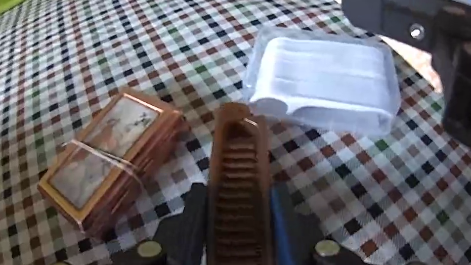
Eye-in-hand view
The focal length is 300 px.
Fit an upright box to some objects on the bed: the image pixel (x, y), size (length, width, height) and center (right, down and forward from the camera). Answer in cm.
1. brown rectangular box: [100, 172], [7.0, 4.2, 1.8], [-5.7, 1.4, 13.5] cm

